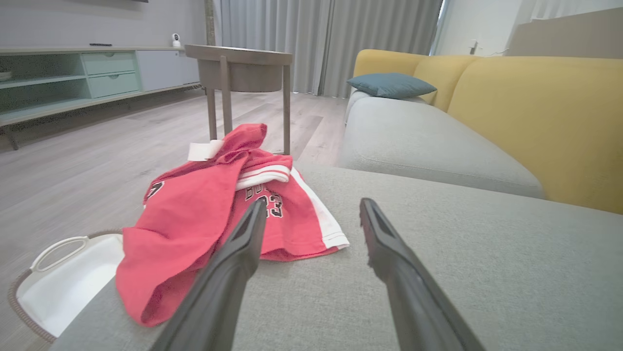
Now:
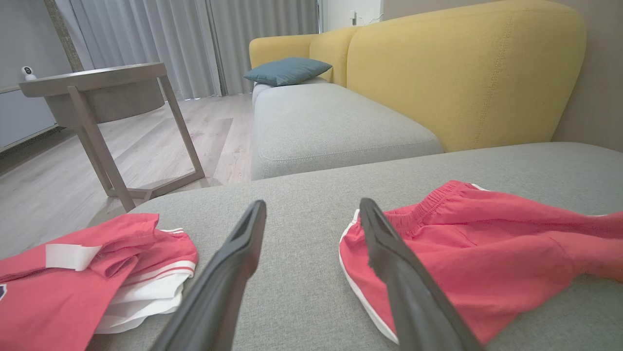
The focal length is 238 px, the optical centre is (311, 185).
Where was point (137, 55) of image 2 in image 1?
[259, 44]
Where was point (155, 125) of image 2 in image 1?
[257, 106]
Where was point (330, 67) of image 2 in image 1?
[434, 90]
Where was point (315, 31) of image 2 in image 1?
[425, 52]
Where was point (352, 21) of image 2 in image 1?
[470, 50]
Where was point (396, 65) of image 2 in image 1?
[514, 102]
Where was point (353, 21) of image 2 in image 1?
[471, 50]
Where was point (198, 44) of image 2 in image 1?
[311, 45]
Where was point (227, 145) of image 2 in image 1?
[313, 138]
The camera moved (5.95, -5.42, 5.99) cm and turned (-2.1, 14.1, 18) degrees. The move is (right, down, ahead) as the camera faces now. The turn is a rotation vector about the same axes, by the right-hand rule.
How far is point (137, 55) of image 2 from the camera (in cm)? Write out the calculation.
In image 1: (259, 44)
Lens distortion: small
With the camera's turn undone = (259, 44) rotated by (2.1, -14.1, -18) degrees = (141, 51)
Disparity in x = 141 - 137 = 4 px, too small to triangulate
Depth ≈ 307.9 cm
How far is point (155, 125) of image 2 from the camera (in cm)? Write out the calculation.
In image 1: (257, 106)
Lens distortion: small
With the camera's turn undone = (257, 106) rotated by (2.1, -14.1, -18) degrees = (163, 120)
Disparity in x = 163 - 155 = 8 px, too small to triangulate
Depth ≈ 227.7 cm
